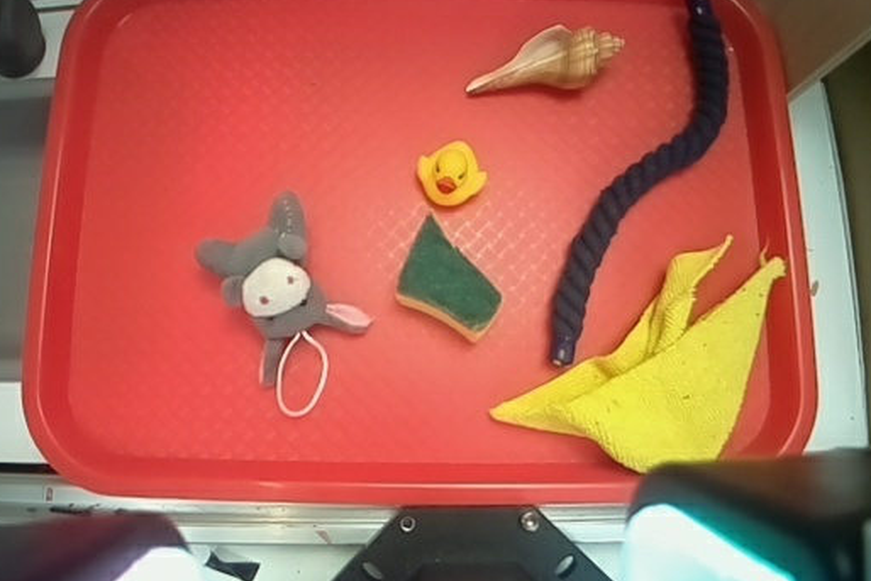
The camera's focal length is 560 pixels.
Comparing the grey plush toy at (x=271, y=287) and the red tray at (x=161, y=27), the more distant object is the red tray.
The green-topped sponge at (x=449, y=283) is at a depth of twenty-seven centimetres.
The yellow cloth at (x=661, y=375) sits twenty-seven centimetres from the camera.
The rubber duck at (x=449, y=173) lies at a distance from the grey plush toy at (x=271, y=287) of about eleven centimetres.
